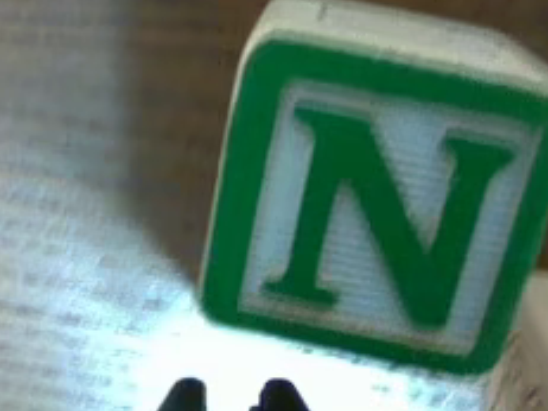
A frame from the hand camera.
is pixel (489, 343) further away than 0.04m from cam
yes
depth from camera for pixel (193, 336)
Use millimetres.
111mm
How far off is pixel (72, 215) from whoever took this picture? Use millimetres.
105mm
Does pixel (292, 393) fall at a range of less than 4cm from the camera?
no
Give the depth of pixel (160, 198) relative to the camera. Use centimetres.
10.4cm
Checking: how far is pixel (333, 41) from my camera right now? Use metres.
0.065m
